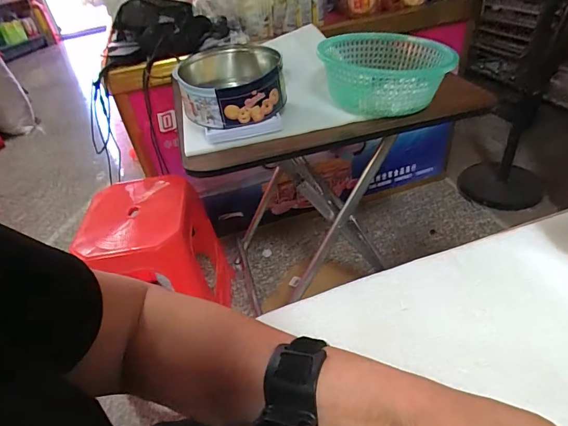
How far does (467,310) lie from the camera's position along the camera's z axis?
12.83 inches

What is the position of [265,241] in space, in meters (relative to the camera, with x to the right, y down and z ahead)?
(-0.074, 0.114, 1.562)

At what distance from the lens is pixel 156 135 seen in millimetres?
1257

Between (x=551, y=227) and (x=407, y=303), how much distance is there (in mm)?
160

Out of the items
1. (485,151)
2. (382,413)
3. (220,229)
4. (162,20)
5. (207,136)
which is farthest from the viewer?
(485,151)

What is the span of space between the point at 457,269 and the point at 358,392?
0.528 ft

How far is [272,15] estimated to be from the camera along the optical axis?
1.19 meters

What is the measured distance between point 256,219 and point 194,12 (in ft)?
2.40

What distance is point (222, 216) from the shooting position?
1.47 meters

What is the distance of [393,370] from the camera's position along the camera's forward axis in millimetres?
241

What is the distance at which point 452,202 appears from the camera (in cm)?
160.7

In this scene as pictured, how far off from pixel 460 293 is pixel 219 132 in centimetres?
47.7

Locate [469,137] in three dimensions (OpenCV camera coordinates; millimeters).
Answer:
(804, -328, 1681)

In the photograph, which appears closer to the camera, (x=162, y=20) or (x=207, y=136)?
(x=207, y=136)

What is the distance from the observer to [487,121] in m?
1.64

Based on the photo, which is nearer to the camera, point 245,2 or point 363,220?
point 245,2

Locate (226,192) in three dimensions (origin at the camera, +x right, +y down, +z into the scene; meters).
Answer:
(-0.204, -0.073, 1.379)

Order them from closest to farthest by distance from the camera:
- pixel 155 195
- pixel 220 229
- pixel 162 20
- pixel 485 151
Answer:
1. pixel 155 195
2. pixel 162 20
3. pixel 220 229
4. pixel 485 151

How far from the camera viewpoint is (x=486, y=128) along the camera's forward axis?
1656mm

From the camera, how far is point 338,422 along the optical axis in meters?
0.24

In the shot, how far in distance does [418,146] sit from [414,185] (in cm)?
17.4

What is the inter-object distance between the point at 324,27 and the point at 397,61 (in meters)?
0.53

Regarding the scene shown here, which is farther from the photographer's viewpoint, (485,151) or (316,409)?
(485,151)
